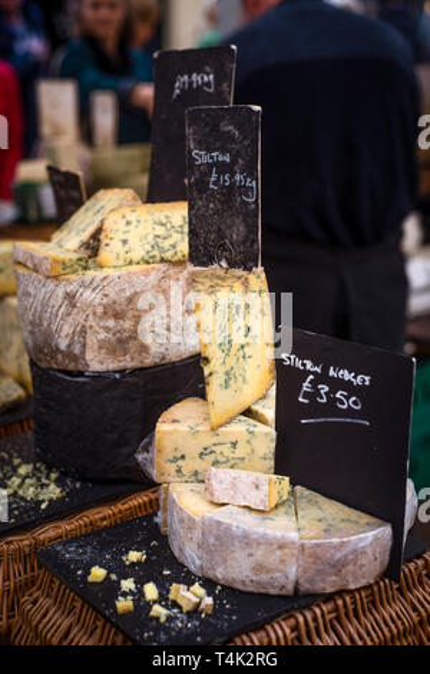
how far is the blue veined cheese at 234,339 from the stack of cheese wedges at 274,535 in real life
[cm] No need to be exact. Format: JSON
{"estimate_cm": 21}

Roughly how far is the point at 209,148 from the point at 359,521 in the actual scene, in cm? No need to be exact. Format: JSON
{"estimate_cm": 39}

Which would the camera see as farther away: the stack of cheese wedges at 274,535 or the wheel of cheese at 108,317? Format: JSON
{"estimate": "wheel of cheese"}

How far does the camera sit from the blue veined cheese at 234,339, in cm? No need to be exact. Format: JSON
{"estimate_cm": 116}

